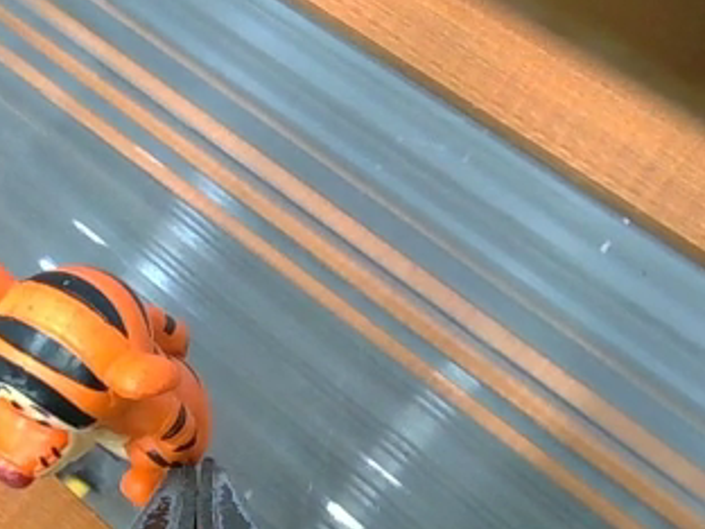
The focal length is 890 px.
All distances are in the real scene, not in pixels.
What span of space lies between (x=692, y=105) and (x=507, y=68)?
33 millimetres

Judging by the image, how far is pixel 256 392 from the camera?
213mm

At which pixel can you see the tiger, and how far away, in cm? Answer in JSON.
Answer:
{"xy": [82, 387], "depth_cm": 10.9}

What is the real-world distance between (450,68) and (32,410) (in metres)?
0.11

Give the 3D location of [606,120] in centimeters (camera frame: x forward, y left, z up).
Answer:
(17.1, -4.5, 2.5)

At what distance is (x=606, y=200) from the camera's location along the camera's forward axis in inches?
6.68

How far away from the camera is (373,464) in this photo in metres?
0.20

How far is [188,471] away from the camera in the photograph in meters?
0.14

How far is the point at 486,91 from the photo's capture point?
0.18 meters

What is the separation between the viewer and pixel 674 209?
16.6 cm

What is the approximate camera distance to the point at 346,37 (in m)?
0.19

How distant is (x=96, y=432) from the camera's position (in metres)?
0.12

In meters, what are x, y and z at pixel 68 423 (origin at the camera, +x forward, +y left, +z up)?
(0.111, 0.037, -0.021)
